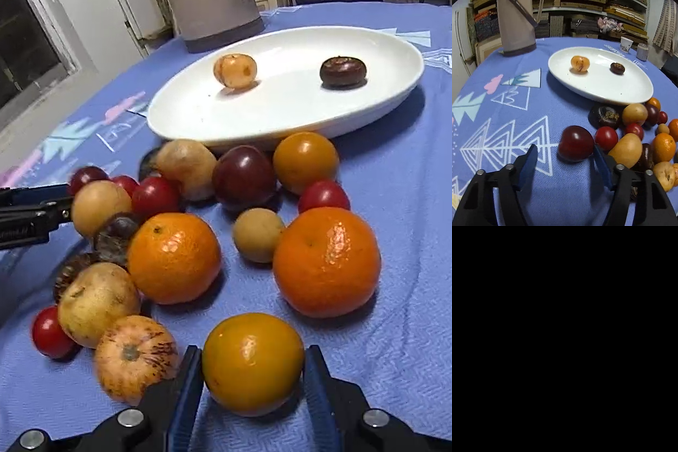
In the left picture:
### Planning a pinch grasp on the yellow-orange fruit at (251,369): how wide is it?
Roughly 3.4 centimeters

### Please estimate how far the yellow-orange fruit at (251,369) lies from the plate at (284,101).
Roughly 24.5 centimeters

